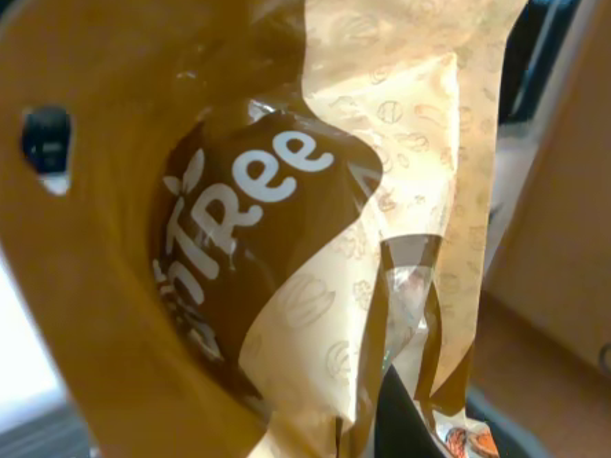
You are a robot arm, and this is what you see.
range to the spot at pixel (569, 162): 0.840 m.
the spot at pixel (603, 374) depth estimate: 0.822 m.
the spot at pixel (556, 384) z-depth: 0.788 m.
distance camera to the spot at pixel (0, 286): 0.378 m.
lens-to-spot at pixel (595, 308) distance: 0.842 m.
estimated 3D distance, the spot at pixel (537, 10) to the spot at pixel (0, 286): 0.851 m.
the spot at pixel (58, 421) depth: 0.339 m.
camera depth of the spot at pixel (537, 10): 0.736 m.
